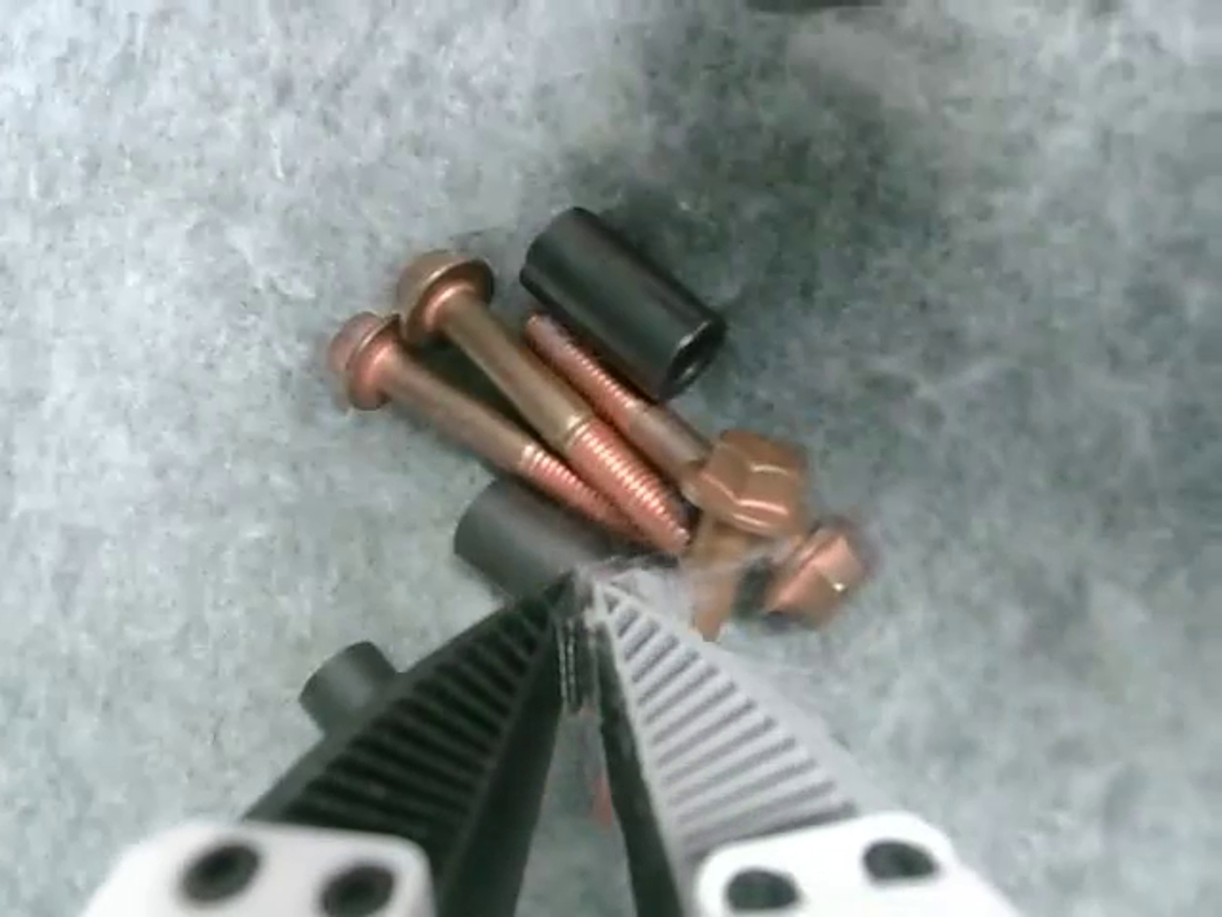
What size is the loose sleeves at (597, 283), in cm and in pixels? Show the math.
True span ~ 3.6 cm
Opposite edges: (538, 234), (701, 372)
Apparent span = sqrt((701 - 538)**2 + (372 - 234)**2) = 214 px
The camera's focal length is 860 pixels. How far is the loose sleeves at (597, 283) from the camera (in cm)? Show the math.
Depth = focal length * true span / apparent span = 860 * 3.6 / 214 = 14.5 cm
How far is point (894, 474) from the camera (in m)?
0.14
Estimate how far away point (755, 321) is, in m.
0.14
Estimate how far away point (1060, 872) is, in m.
0.12
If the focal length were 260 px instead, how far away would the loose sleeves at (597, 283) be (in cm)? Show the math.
Depth = focal length * true span / apparent span = 260 * 3.6 / 214 = 4.4 cm
